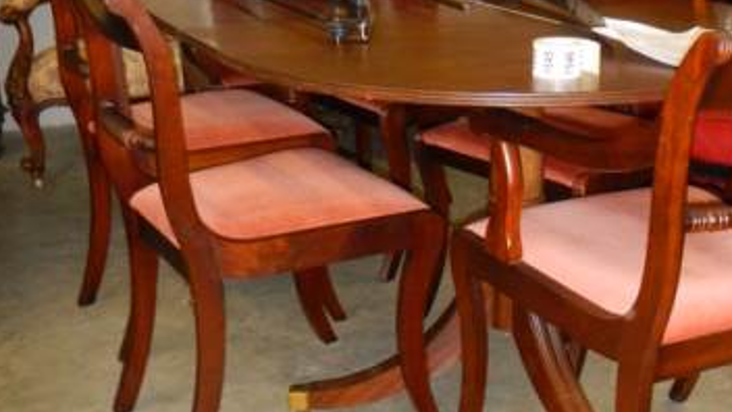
Q: real length of the salmon chair cushion at <279, 196> in feet?
A: 1.5
